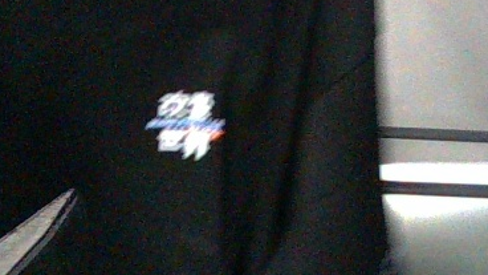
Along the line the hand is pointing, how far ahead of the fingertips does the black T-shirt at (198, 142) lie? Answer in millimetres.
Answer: 180 millimetres.
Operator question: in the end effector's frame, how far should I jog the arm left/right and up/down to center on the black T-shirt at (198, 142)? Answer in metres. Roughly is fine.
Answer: Left by 0.04 metres, then down by 0.10 metres.
